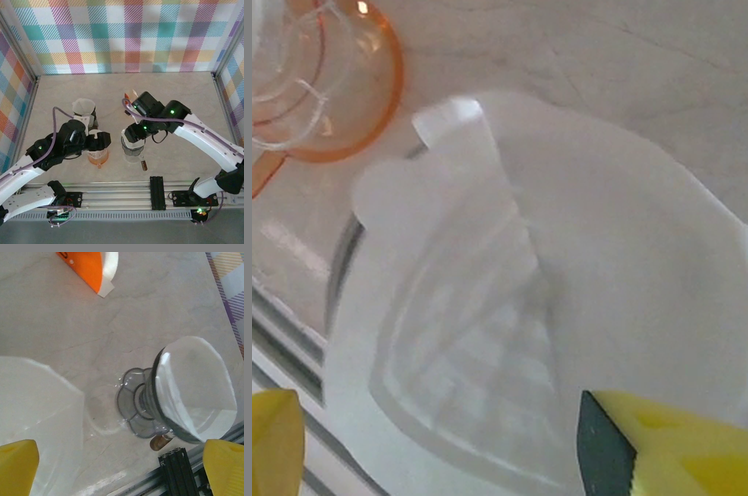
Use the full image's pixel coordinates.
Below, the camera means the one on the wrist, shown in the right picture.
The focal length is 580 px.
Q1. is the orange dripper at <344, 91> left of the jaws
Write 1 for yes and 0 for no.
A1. 1

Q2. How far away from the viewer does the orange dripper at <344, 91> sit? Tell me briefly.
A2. Maybe 0.355 metres.

